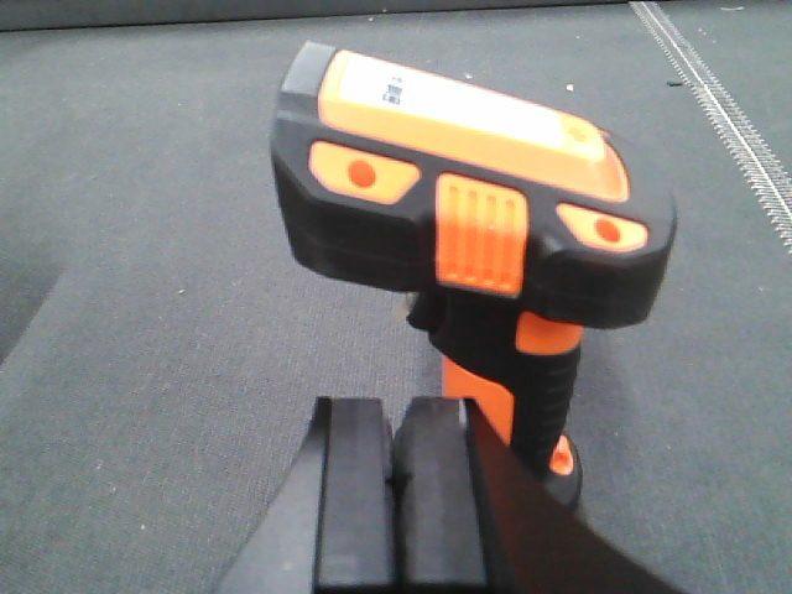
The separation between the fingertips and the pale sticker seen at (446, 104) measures 0.08m.
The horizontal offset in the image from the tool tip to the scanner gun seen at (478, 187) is 0.02m right.
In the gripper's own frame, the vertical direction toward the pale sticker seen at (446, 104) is up.
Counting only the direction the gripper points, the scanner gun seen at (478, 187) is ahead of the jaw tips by 0.04m.
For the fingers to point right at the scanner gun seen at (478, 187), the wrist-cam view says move up.
